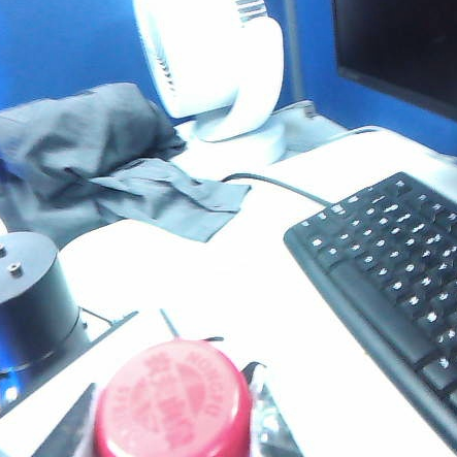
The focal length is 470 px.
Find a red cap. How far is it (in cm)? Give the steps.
Location: (178, 400)
Endpoints: (100, 398), (250, 398)
Apparent size = 250 - 100 = 150 px
Actual size ~ 2.9 cm
Distance = focal length * actual size / apparent size = 470 * 2.9 / 150 = 9.1 cm
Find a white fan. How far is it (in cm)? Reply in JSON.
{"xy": [213, 44], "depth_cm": 59.0}
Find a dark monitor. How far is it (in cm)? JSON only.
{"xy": [445, 36], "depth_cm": 33.5}
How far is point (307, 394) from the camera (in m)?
0.340
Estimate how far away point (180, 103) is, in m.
0.633
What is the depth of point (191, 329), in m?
0.412
